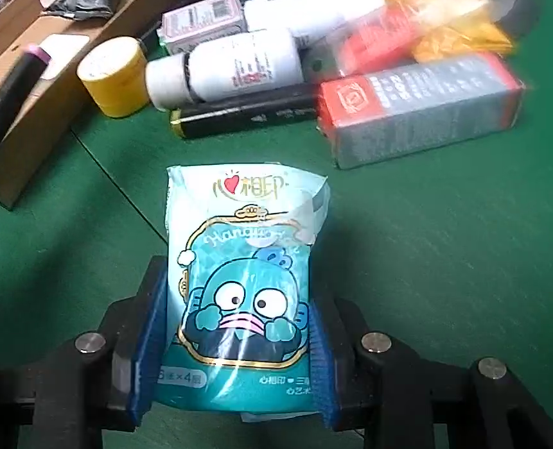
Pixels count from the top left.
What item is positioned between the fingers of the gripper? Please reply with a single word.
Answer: Tissues
Answer this for the image: pixel (386, 381) closer to the camera than pixel (151, 190)?
Answer: yes
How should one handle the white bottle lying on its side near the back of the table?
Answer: Grip its body gently; prevent rolling.
What depth would a depth sensor at the camera report for the black marker located at (245, 117)? Tell me briefly.
Answer: Its depth is about 18.5 cm.
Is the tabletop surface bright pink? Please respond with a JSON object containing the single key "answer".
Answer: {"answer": "no"}
between the blue tissue pack located at (241, 268) and pixel (99, 290) which is further from camera
Tell me briefly.
Answer: Farther: pixel (99, 290)
